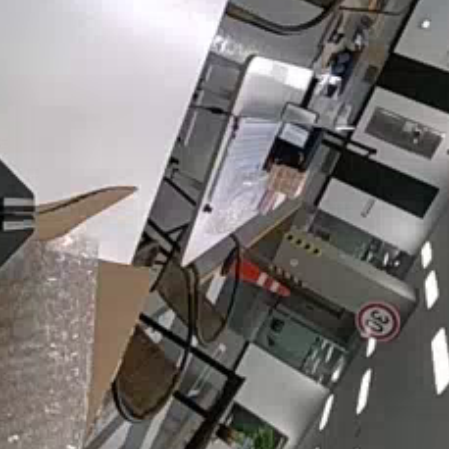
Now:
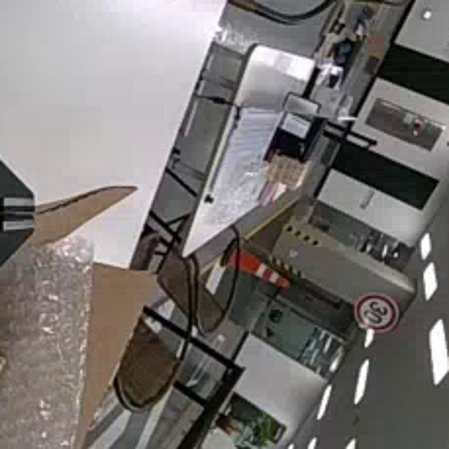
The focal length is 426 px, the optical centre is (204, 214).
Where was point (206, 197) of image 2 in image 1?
[205, 206]
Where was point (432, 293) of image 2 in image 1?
[433, 301]
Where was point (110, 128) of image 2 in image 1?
[107, 139]
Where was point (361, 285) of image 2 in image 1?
[362, 294]
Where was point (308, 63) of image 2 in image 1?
[307, 73]
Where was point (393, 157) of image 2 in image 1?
[392, 166]
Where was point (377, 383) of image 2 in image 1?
[379, 393]
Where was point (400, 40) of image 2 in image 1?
[400, 49]
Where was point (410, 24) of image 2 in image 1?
[409, 34]
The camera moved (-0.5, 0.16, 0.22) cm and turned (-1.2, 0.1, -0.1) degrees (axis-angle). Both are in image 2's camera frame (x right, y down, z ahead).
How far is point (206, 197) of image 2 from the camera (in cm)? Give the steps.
Same point in image 1: (205, 206)
Lens distortion: small
Corrected for the turn = (205, 206) rotated by (1.2, -0.1, 0.1) degrees = (204, 197)
Parallax in x = 204 − 206 = -2 px, too small to triangulate
Depth ≈ 112.3 cm
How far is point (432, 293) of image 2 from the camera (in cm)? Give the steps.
Same point in image 1: (433, 301)
Lens distortion: small
Corrected for the turn = (433, 301) rotated by (1.2, -0.1, 0.1) degrees = (431, 292)
Parallax in x = 431 − 432 = -1 px, too small to triangulate
Depth ≈ 656.9 cm
